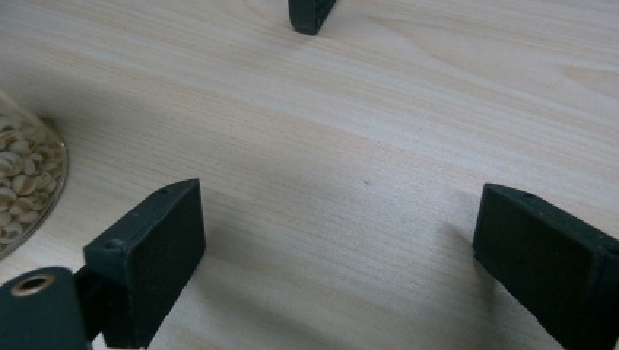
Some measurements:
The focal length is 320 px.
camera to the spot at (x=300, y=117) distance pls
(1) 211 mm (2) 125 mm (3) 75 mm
2
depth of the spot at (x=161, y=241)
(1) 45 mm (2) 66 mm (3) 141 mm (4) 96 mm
2
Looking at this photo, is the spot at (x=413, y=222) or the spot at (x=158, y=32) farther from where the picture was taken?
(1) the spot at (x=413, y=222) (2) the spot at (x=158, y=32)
2
